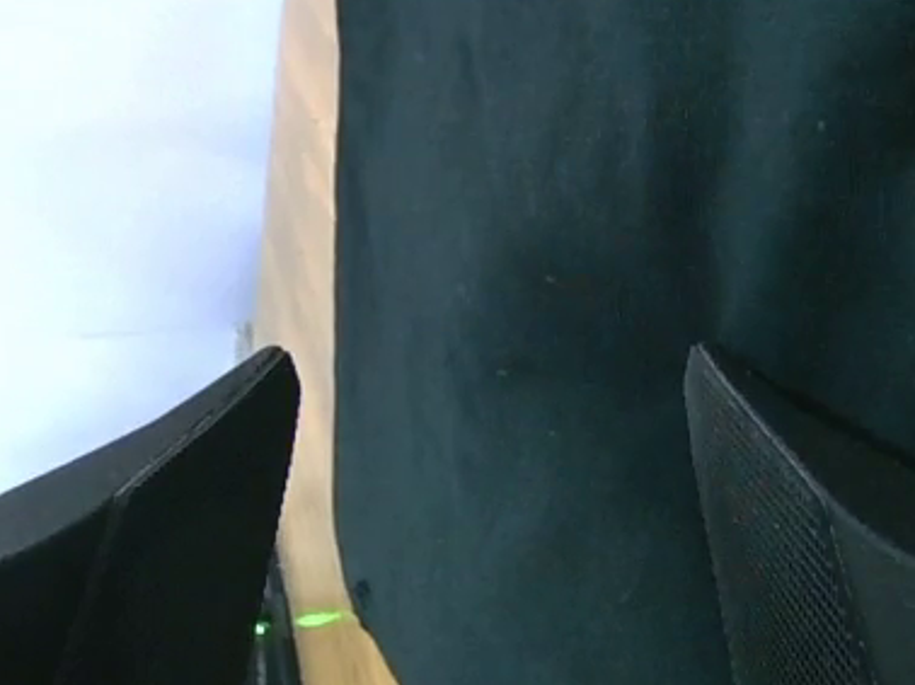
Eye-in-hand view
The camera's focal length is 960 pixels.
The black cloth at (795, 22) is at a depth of 11.6 cm.
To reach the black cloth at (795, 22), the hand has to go right.
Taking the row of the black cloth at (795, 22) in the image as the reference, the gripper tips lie below it.
